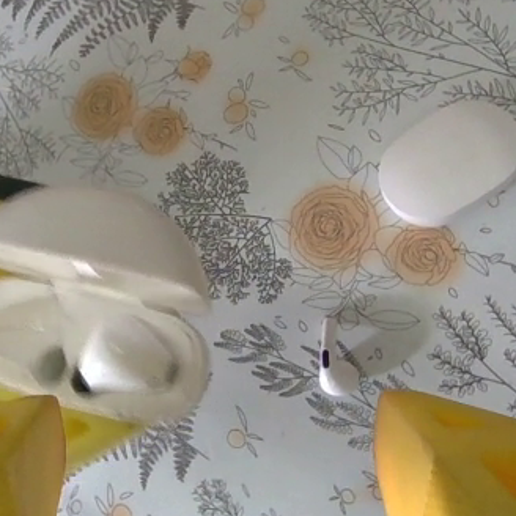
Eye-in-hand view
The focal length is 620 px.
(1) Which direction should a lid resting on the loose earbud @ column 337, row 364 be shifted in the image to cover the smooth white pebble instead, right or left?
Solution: Right.
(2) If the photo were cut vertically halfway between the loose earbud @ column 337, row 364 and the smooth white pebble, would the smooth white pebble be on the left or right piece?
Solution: Right.
